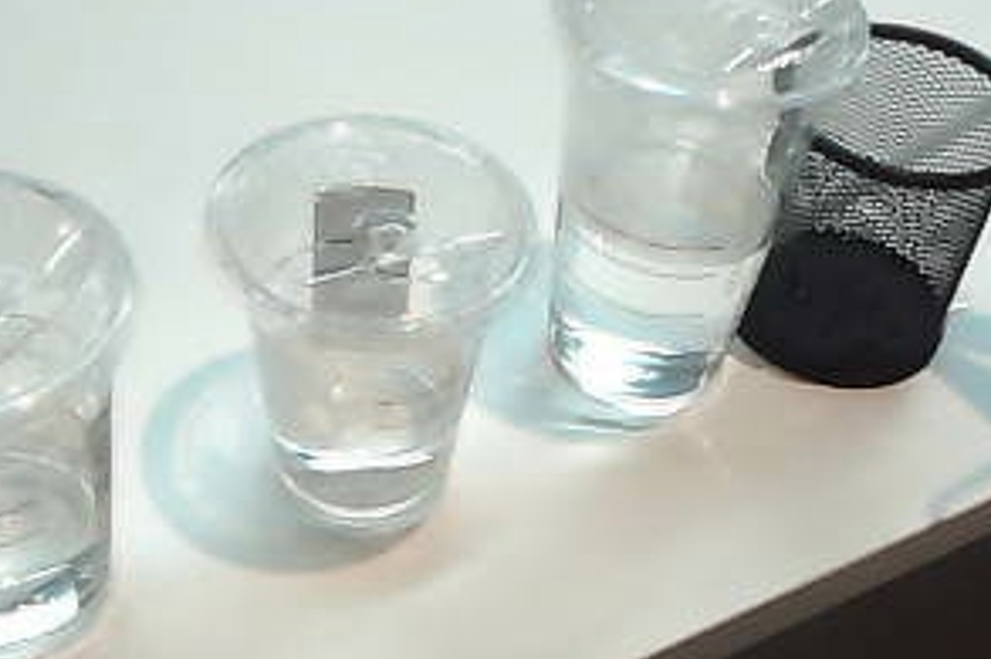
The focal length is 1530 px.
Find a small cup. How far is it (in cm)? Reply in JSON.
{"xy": [373, 234], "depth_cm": 45.4}
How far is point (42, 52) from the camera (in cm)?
66.7
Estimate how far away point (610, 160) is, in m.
0.474
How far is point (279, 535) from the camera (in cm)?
50.1
